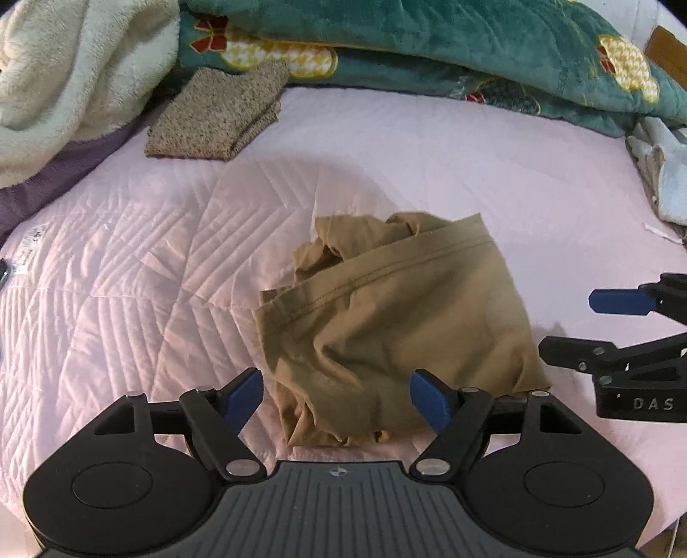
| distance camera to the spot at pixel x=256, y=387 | 135 mm |
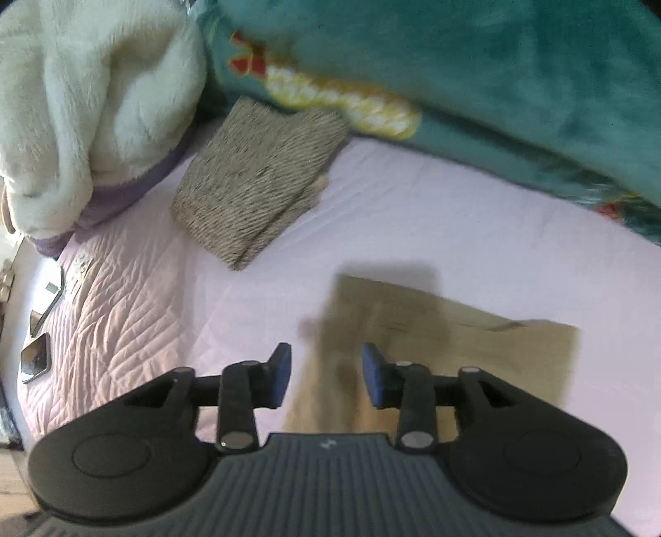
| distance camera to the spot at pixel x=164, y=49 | 282 mm |
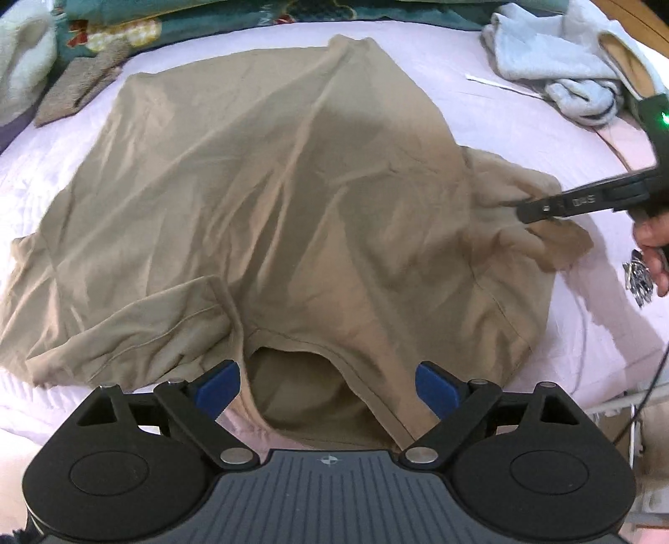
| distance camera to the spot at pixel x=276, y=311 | 224 mm |
